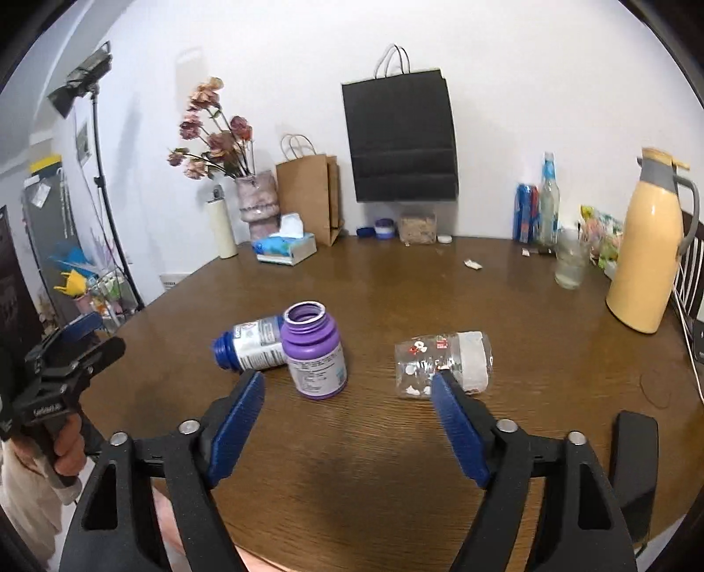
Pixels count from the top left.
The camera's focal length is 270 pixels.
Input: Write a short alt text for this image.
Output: Robot gripper facing containers on a wooden table.
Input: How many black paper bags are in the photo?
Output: Just one
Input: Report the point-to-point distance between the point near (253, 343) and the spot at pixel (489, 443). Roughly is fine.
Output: My estimate is 29 cm.
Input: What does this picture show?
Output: A gripper with blue pads reaches over a brown wooden table holding several jars, with a vase of flowers, paper bags, drinks and a yellow jug towards the back.
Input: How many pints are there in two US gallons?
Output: There are 16 pints in two US gallons.
